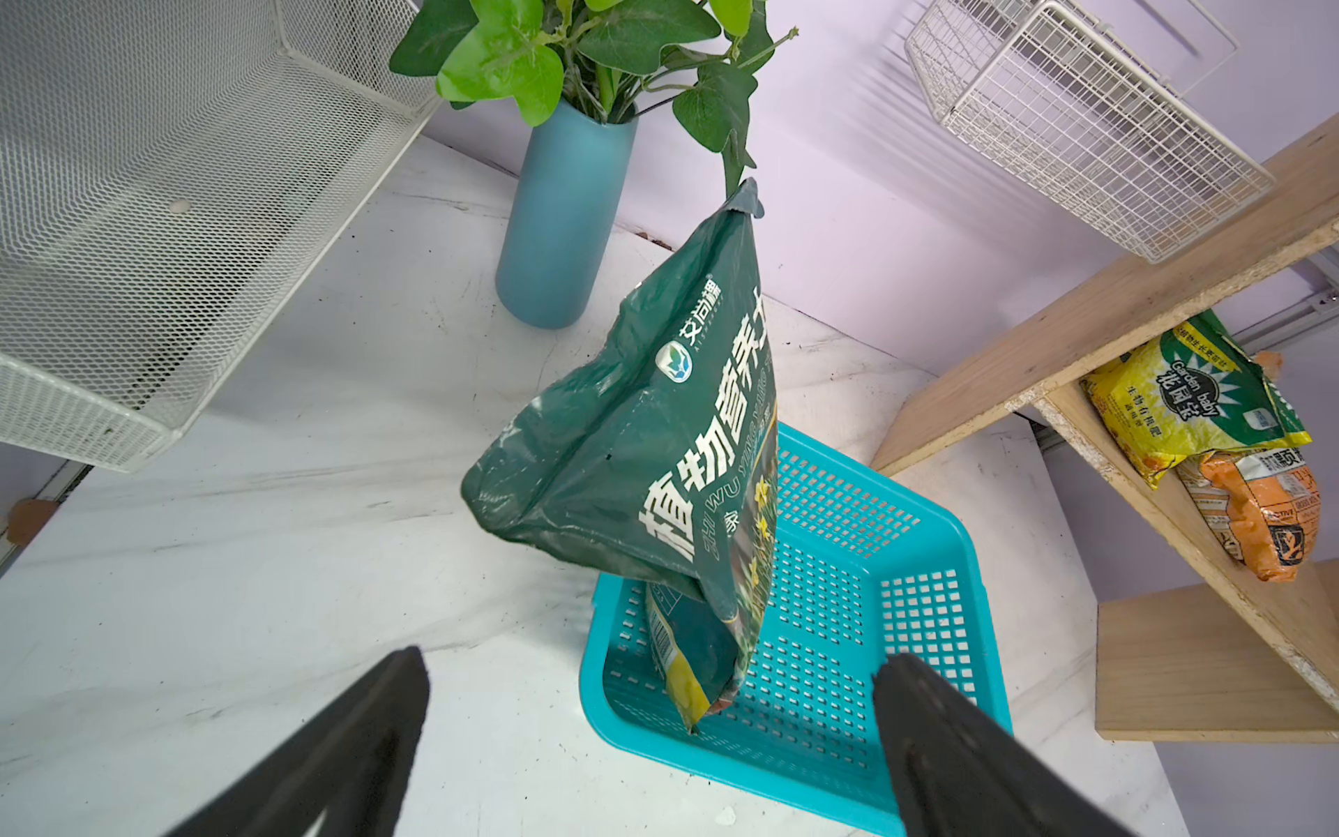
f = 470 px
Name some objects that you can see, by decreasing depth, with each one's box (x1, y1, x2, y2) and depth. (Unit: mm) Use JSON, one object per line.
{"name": "turquoise plastic basket", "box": [580, 425, 1011, 835], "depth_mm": 502}
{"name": "yellow green bag", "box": [1082, 311, 1311, 488], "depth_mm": 380}
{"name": "blue vase", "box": [496, 100, 636, 329], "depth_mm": 364}
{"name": "green leafy plant", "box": [389, 0, 798, 193], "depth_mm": 225}
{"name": "green plastic soil bag", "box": [462, 180, 777, 729], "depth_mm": 175}

